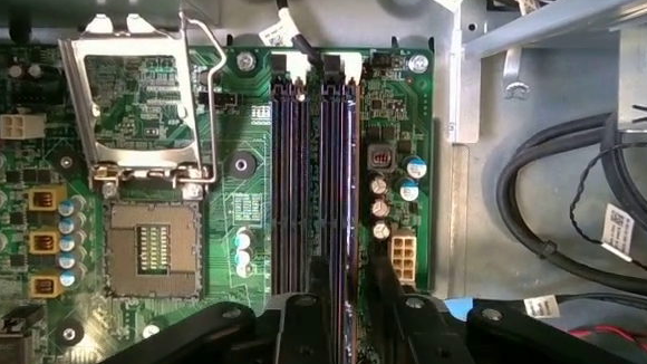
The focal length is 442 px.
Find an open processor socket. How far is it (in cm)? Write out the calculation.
Location: (152, 246)
Opposite edges: (107, 250), (198, 250)
Size in the image = 198 − 107 = 91 px
Physical size ≈ 3.9 cm
Distance from the camera = focal length × physical size / size in the image = 442 × 3.9 / 91 = 18.9 cm
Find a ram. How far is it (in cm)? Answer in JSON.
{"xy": [349, 196], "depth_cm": 17.2}
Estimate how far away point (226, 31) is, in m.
0.19
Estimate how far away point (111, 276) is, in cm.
18.7
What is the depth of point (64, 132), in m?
0.19
